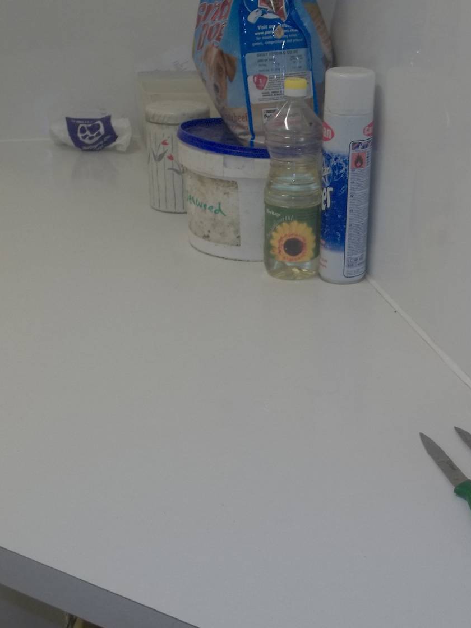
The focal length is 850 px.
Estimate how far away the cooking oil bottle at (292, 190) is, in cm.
116.3
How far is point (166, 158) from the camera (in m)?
1.42
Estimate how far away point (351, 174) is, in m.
1.11
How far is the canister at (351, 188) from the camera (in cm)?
114.8
